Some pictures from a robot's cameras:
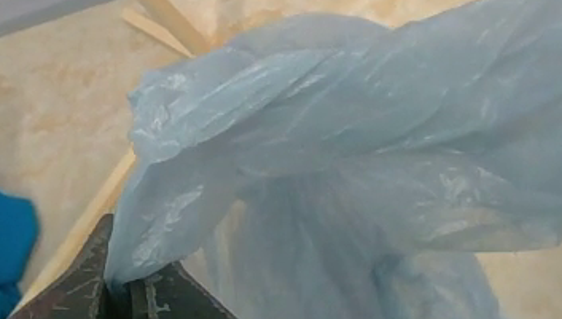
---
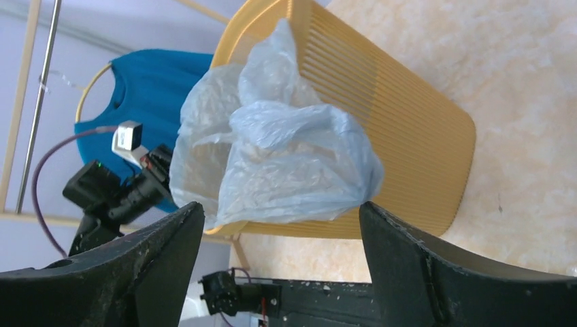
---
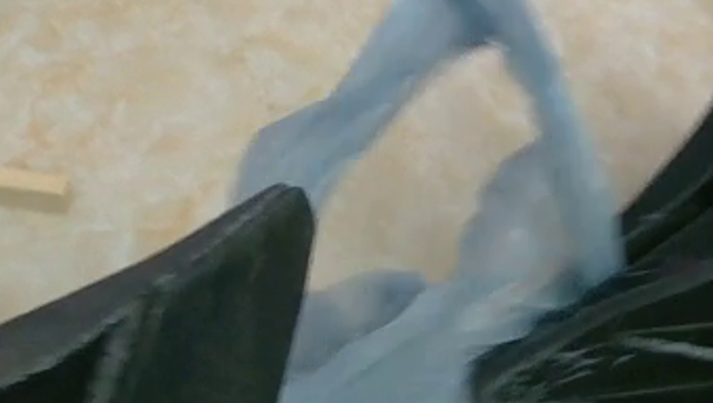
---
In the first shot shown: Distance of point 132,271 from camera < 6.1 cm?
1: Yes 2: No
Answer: 2
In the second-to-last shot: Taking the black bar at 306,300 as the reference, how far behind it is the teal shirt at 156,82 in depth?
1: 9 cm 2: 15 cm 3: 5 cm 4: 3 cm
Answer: 2
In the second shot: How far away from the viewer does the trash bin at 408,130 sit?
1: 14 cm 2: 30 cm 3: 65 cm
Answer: 2
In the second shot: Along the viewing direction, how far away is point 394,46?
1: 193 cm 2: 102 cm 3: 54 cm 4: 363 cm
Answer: 3
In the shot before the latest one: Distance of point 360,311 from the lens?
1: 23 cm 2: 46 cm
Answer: 2
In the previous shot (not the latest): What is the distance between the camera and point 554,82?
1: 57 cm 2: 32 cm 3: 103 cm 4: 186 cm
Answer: 2
